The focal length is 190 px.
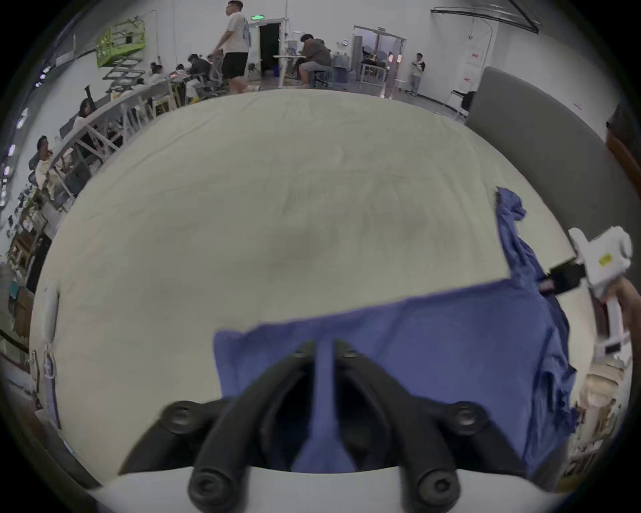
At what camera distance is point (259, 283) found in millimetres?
180

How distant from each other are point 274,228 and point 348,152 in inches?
8.86

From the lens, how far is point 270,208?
0.232 meters

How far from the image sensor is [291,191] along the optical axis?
0.824ft

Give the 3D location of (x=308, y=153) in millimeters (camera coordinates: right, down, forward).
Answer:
(-22, -187, 311)

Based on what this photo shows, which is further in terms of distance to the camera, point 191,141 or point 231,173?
point 191,141

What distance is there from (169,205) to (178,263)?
0.404ft

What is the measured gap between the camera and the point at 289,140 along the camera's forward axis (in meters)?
0.338

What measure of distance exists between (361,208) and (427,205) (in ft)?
0.384

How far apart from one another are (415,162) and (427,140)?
20.7 cm

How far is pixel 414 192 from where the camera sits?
0.903 ft

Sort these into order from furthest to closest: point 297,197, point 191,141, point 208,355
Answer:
point 191,141 > point 297,197 > point 208,355

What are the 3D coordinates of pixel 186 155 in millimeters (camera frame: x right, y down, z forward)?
(-296, -226, 312)

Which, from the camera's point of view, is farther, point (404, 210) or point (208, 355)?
point (404, 210)

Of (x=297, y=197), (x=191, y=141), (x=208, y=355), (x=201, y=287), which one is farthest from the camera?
(x=191, y=141)

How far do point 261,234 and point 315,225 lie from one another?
0.209 ft

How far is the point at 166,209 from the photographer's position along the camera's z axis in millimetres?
225

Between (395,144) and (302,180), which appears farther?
(395,144)

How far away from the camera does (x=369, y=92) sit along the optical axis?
3254 mm

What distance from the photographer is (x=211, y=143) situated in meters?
0.334

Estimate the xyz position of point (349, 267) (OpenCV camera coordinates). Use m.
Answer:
(0.029, 0.011, 0.196)

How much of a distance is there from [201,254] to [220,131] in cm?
38.4

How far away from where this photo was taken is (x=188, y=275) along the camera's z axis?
0.177 metres
